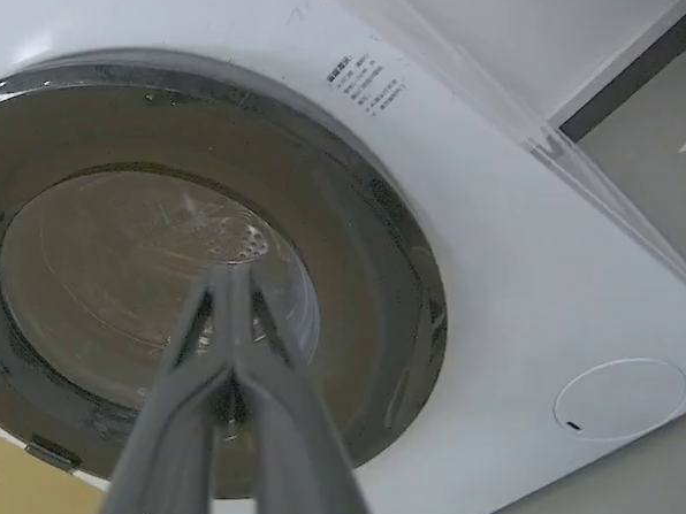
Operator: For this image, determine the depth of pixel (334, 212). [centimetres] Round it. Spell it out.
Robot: Forty-one centimetres
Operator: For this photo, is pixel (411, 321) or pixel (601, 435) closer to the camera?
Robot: Pixel (411, 321)
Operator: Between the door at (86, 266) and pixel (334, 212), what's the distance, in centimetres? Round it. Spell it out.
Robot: Twenty-six centimetres
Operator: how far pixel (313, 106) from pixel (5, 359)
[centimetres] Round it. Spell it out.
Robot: Forty centimetres
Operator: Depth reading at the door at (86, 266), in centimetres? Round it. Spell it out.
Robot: Fifty-one centimetres
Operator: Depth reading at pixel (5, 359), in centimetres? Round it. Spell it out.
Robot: Fifty-two centimetres
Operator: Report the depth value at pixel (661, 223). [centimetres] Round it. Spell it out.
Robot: Seventy-seven centimetres
